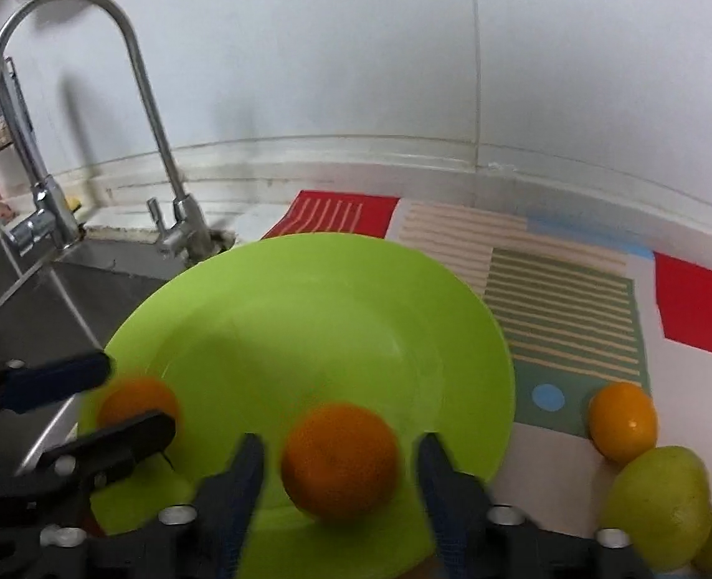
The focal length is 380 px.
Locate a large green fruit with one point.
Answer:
(657, 508)

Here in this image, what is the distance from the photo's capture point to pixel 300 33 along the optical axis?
259 millimetres

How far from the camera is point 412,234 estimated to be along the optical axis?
27.4 centimetres

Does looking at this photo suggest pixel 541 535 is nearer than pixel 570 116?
Yes

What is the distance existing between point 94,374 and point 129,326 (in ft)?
0.220

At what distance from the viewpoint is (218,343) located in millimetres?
208

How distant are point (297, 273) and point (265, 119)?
0.581ft

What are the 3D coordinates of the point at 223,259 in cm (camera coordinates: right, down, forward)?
(-8.9, -2.2, 24.9)

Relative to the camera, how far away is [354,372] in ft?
0.608

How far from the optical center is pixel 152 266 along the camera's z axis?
33.2cm

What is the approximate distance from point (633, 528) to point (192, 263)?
350mm

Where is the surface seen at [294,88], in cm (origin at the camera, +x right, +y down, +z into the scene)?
(-5.0, -17.4, 29.6)

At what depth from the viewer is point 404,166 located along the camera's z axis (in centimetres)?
29.4

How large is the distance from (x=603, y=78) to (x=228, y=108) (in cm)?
32.0

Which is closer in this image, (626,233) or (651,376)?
(651,376)

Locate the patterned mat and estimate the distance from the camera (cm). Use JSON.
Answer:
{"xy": [572, 309], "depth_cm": 21.0}

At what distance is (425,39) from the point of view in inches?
9.20

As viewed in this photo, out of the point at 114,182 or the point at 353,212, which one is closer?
the point at 353,212

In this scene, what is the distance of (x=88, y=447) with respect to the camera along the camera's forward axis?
0.298ft
